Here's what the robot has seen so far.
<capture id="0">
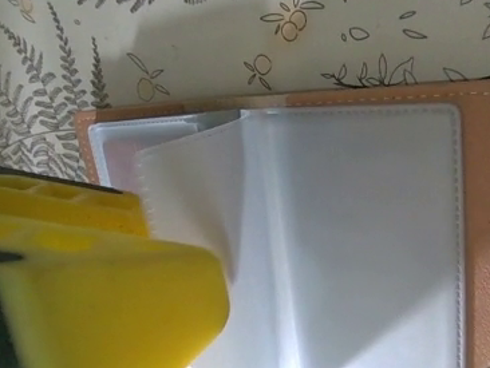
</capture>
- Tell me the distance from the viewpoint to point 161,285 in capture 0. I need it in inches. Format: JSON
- {"value_in": 3.3}
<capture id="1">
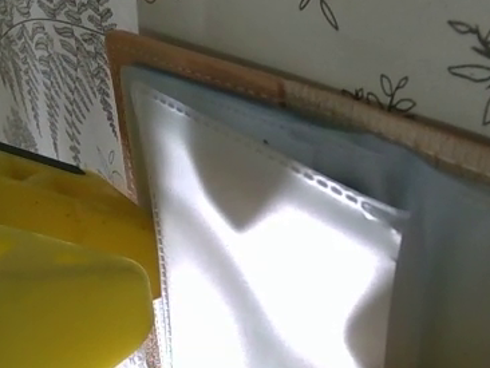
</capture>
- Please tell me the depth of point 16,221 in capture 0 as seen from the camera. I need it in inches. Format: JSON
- {"value_in": 3.6}
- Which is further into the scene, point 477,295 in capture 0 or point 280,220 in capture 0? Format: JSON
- {"value": "point 280,220 in capture 0"}
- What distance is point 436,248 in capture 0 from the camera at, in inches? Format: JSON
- {"value_in": 4.6}
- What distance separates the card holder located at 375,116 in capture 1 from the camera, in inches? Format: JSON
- {"value_in": 2.8}
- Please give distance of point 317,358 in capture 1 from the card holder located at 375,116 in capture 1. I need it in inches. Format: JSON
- {"value_in": 1.8}
